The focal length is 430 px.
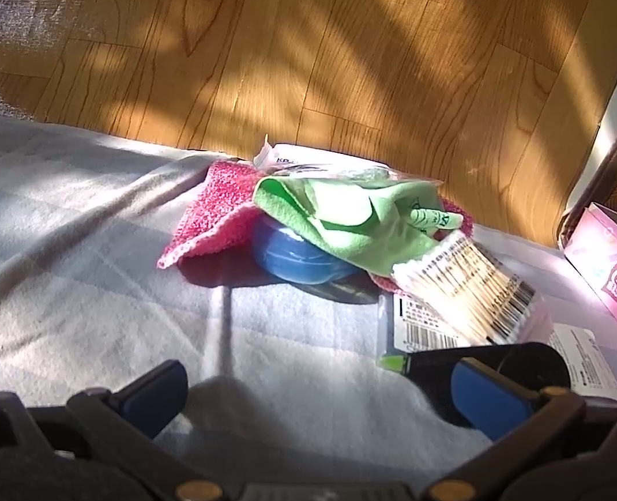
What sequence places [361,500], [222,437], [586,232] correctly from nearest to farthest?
[361,500] < [222,437] < [586,232]

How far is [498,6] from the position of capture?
37.6 centimetres

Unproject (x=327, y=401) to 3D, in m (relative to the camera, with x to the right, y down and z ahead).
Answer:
(0.008, 0.064, 0.174)

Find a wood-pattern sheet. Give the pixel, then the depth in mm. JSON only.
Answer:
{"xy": [315, 12], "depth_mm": 389}

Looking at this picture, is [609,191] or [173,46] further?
[609,191]

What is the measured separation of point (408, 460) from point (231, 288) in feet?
0.398

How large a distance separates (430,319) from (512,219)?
33.2cm

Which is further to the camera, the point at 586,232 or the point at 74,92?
the point at 586,232

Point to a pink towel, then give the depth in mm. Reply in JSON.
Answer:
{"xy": [217, 220], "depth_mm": 204}

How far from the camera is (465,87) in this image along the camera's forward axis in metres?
0.430

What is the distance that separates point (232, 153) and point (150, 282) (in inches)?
8.73

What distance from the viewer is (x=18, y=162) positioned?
0.263 meters

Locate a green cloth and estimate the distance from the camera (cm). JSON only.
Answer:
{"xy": [360, 220], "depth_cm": 20.2}

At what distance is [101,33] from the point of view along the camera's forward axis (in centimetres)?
37.1

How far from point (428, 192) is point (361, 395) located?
145 millimetres

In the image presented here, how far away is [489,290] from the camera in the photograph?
0.227 metres

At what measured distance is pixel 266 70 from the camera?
16.35 inches

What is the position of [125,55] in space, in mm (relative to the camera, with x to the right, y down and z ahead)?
(-189, -201, 381)

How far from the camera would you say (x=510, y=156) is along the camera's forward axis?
470mm

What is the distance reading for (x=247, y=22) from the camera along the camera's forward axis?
393mm
